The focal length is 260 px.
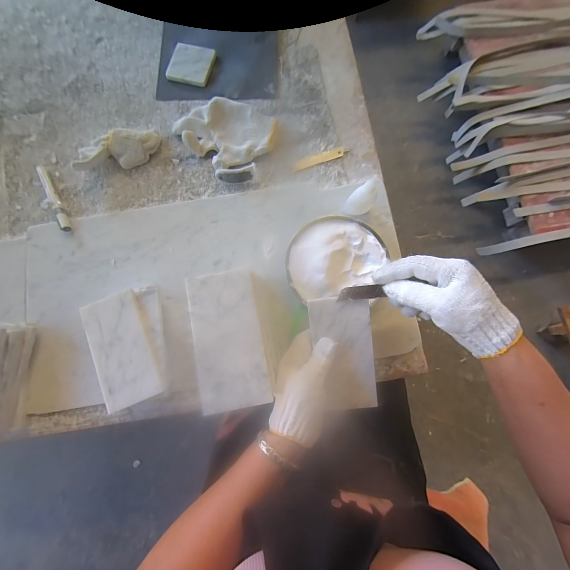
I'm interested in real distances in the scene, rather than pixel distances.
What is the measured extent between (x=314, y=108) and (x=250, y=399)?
499 mm

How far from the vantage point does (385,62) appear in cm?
152.2

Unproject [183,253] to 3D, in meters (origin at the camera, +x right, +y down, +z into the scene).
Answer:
(-0.167, -0.052, 0.430)

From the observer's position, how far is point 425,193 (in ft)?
4.387

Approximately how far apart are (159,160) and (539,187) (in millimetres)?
1480

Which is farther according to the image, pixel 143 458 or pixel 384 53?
pixel 384 53

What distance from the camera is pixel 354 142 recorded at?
1.555 feet

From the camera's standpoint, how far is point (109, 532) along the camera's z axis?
1125 millimetres

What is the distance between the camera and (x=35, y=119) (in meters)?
0.485

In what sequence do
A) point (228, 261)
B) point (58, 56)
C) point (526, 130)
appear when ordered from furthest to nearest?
point (526, 130) > point (58, 56) > point (228, 261)

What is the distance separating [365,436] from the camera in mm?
455

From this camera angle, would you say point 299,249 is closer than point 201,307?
No

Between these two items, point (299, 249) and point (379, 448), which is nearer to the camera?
point (299, 249)

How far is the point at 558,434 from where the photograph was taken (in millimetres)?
248

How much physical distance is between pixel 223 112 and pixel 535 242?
4.574 feet

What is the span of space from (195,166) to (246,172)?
103 mm

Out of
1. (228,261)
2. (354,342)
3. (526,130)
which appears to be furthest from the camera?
(526,130)

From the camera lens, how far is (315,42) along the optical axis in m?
0.508

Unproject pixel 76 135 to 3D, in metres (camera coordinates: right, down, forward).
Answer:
(-0.381, -0.273, 0.479)

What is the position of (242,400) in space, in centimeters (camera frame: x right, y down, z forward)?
(-4.6, 12.5, 28.4)

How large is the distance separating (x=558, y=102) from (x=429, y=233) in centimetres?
74.9

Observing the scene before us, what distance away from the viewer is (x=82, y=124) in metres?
0.486

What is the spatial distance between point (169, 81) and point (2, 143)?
0.325 metres
